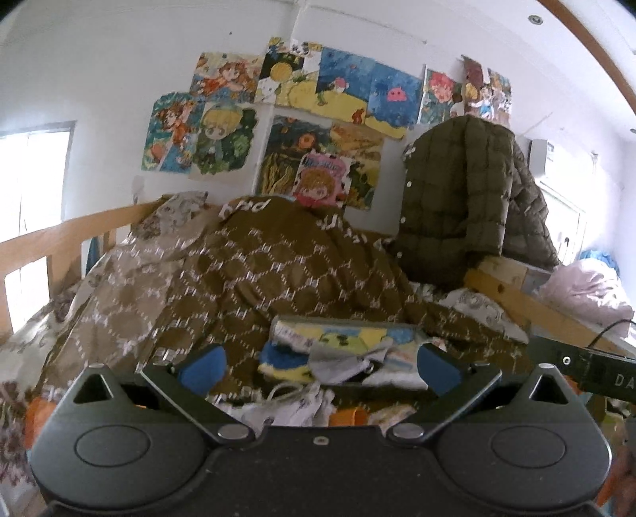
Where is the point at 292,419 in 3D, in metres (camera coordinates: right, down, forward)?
(-0.036, 0.174, 0.326)

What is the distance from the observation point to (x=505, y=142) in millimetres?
846

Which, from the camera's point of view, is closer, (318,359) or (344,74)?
(318,359)

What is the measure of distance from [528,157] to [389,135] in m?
0.99

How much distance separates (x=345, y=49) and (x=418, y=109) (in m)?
0.47

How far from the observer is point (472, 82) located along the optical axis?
1.25 metres

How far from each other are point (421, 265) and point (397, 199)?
1.610ft

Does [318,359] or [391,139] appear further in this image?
[391,139]

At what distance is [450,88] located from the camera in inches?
49.46

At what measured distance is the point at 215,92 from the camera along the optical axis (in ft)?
3.63

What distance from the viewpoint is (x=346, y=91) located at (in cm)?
120.0

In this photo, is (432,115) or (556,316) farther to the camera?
(432,115)

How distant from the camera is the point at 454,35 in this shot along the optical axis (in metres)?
1.16

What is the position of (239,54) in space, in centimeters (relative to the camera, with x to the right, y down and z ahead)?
(-38.4, -102.2, 106.7)

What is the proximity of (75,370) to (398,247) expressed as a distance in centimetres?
106.8

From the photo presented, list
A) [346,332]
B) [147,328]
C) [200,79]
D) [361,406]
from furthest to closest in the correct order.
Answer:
[200,79] → [346,332] → [361,406] → [147,328]

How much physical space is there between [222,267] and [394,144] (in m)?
1.03

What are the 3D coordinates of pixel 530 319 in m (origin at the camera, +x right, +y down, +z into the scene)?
(0.553, 0.122, 0.643)

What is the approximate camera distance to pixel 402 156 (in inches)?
52.16

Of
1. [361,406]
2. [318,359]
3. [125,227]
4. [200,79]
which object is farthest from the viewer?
[200,79]

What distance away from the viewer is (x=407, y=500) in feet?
0.13

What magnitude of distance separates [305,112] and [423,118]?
0.59 m

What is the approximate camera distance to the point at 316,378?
49.5 cm
